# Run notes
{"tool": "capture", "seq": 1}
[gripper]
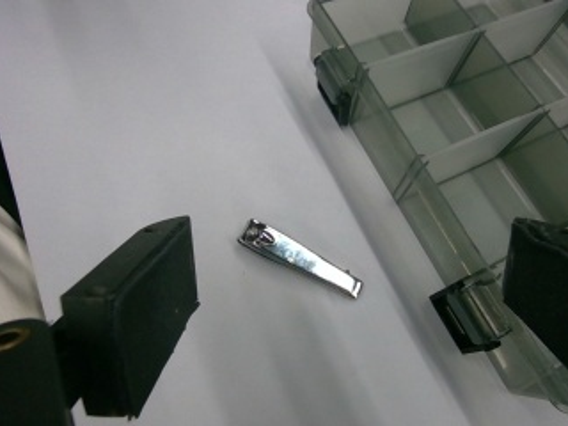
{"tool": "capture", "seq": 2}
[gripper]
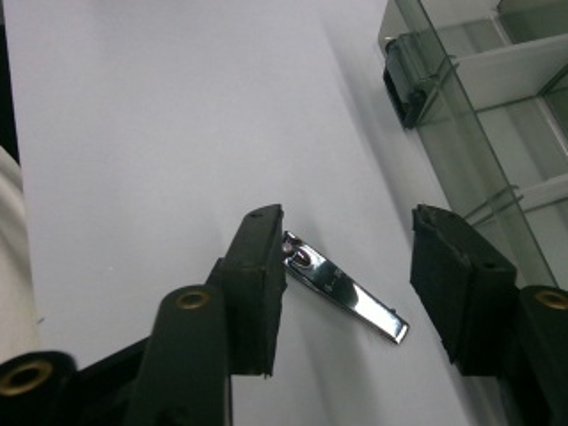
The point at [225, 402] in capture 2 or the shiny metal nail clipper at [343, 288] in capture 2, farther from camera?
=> shiny metal nail clipper at [343, 288] in capture 2
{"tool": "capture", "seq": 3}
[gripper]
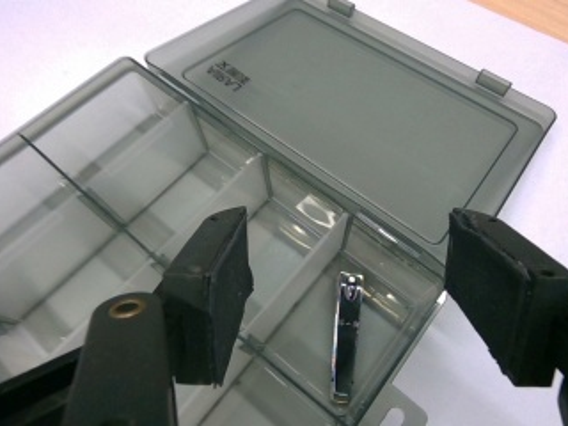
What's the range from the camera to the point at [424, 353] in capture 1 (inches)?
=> 6.2
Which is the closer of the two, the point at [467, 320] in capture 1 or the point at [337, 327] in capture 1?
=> point at [467, 320] in capture 1
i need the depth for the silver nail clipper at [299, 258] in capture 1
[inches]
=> 6.5
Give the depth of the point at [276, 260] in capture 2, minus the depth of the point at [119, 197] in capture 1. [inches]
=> -3.9
